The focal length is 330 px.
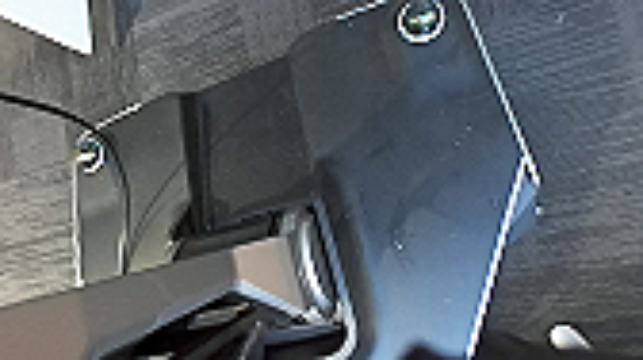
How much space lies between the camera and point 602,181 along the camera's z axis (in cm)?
55.4

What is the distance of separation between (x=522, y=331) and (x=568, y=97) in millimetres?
411

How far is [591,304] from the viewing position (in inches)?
21.56

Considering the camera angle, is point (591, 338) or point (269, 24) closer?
point (591, 338)

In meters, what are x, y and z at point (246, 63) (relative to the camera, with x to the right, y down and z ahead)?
(-0.149, -0.272, 0.758)

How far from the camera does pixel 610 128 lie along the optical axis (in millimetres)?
553

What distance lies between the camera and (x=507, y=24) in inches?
23.61

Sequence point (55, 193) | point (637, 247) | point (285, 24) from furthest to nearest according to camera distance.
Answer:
1. point (55, 193)
2. point (285, 24)
3. point (637, 247)

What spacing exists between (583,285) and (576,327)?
0.071 m

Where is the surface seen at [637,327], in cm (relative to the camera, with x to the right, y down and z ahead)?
(51.7, 23.0, 52.7)

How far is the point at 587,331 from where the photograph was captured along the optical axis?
1.791ft

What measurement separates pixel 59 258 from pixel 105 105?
43.7 cm

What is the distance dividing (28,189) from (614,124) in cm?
137.6

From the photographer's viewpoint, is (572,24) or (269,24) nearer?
(572,24)

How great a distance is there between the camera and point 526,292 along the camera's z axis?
575mm

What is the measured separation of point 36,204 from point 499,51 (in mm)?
1204

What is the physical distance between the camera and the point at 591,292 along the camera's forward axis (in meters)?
0.549

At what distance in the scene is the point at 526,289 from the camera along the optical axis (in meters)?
0.576

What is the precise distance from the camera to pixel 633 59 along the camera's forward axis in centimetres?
54.5

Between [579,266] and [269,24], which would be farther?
[269,24]

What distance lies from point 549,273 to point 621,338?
0.450 feet

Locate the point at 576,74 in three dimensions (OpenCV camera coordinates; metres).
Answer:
(0.452, -0.186, 0.569)

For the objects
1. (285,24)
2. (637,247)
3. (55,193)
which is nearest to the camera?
(637,247)
